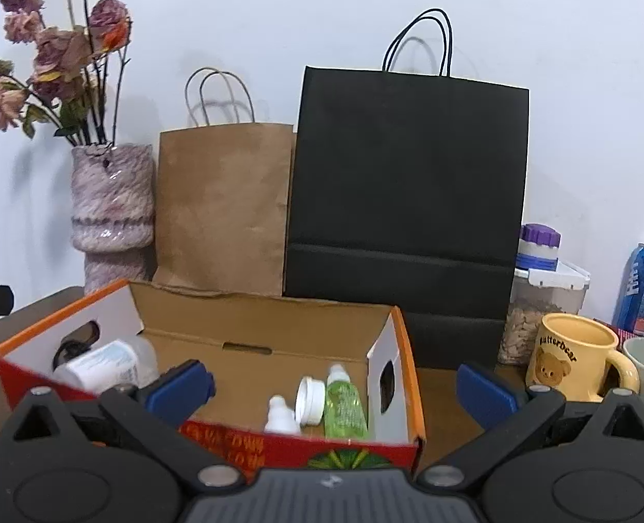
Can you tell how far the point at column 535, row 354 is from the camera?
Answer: 36.2 centimetres
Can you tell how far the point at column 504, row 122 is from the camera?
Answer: 35.7 centimetres
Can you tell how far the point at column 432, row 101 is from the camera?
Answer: 37.1 centimetres
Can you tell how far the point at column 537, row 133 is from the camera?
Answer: 45.3 centimetres
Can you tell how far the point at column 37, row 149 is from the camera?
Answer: 59.3 centimetres
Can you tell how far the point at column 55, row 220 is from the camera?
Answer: 61.7 centimetres
